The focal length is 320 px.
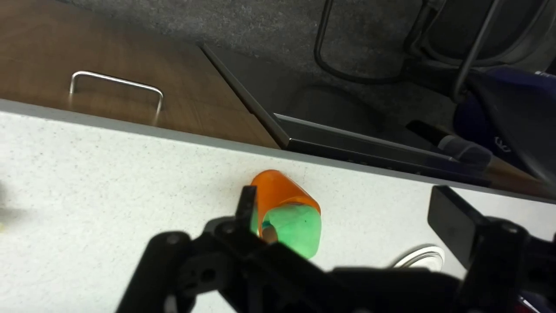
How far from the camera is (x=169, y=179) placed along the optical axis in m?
0.372

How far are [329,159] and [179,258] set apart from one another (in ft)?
1.317

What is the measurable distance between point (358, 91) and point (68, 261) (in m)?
1.370

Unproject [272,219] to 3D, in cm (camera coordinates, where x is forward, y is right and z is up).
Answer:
(32.3, -0.7, -6.3)

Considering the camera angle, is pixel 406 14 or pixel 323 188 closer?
pixel 323 188

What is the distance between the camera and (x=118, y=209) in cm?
36.8

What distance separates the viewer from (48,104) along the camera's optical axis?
34.7cm

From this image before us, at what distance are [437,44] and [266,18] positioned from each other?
60.0 cm

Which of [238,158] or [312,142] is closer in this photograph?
[238,158]

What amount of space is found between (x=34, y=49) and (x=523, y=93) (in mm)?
1111

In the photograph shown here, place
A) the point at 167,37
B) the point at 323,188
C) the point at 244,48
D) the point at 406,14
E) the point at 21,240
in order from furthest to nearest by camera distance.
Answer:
the point at 406,14, the point at 244,48, the point at 167,37, the point at 323,188, the point at 21,240

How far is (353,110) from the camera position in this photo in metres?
0.941

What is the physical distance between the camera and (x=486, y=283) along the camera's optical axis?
0.081m

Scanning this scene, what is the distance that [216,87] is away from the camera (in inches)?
26.13

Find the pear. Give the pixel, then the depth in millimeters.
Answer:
(299, 226), 330 millimeters

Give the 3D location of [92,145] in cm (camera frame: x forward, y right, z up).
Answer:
(32.0, -18.8, 1.2)

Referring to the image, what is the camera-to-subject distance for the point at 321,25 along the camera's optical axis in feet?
4.196

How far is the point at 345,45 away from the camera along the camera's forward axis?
4.512 ft
